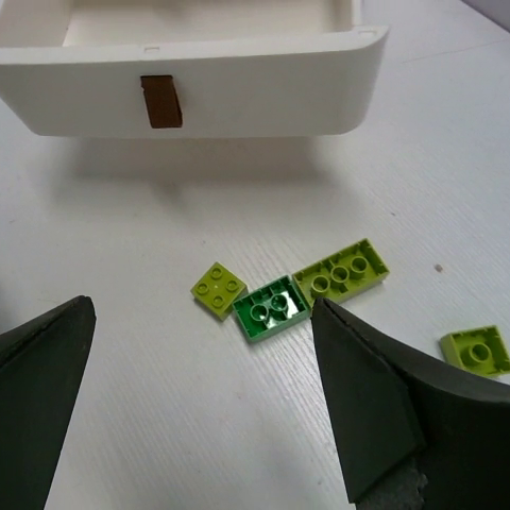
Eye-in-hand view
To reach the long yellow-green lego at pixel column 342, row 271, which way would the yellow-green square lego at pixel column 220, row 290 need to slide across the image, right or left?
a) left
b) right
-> b
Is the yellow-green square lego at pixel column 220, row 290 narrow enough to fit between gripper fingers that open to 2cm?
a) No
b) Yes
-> a
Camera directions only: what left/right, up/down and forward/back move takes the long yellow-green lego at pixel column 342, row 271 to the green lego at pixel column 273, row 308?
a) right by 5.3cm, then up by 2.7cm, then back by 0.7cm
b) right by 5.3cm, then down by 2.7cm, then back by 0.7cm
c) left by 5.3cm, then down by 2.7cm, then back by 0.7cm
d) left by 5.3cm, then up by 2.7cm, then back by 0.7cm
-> c
